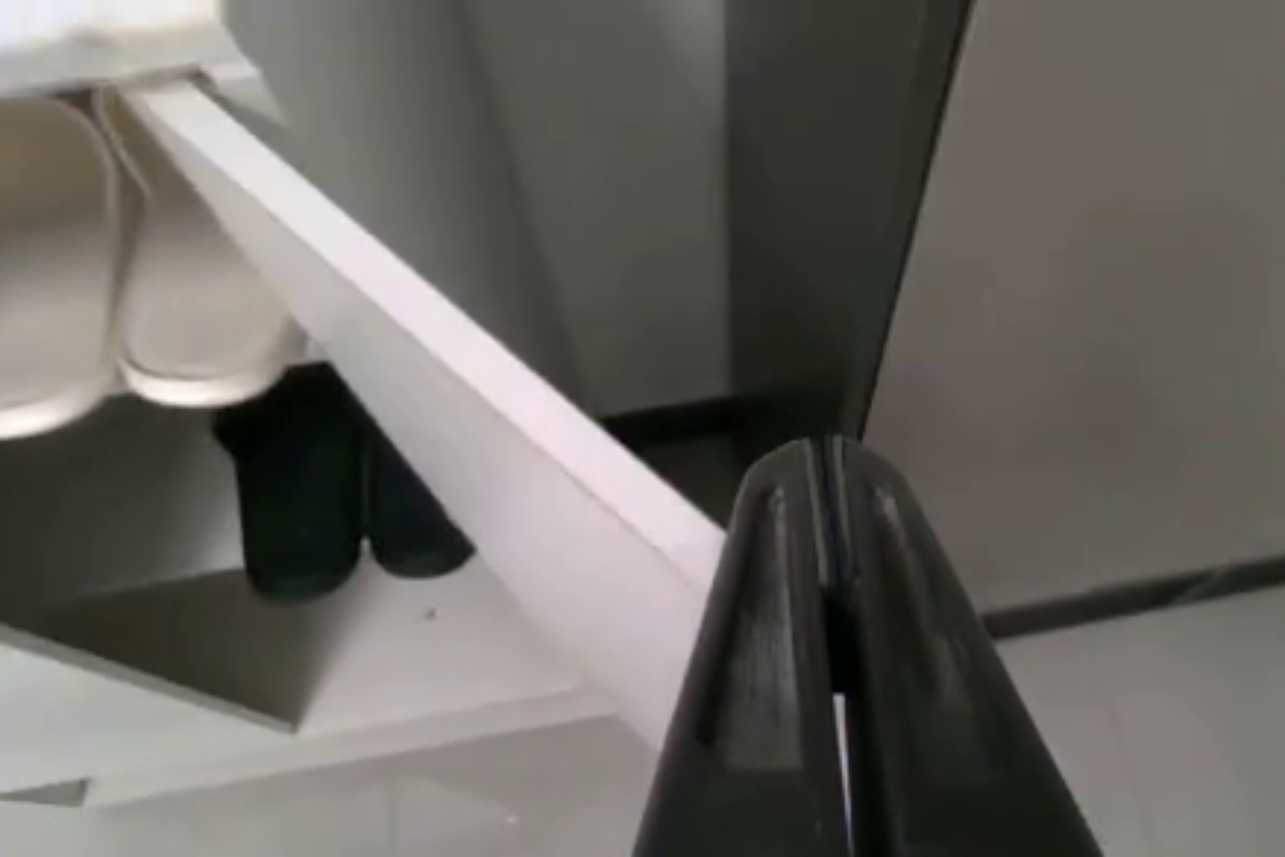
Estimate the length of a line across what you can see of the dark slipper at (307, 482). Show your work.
True size ≈ 8.2 cm
Edge pixels: (239, 498), (362, 470)
Size in the image = √((362 − 239)² + (498 − 470)²) = 126 px
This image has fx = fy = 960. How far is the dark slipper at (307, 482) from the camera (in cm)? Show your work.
Depth = focal length × true size / size in the image = 960 × 8.2 / 126 = 62.5 cm
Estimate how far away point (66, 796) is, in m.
0.905
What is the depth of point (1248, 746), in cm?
99.8
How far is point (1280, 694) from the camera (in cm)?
101.3
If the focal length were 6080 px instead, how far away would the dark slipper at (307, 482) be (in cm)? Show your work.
Depth = focal length × true size / size in the image = 6080 × 8.2 / 126 = 395.7 cm
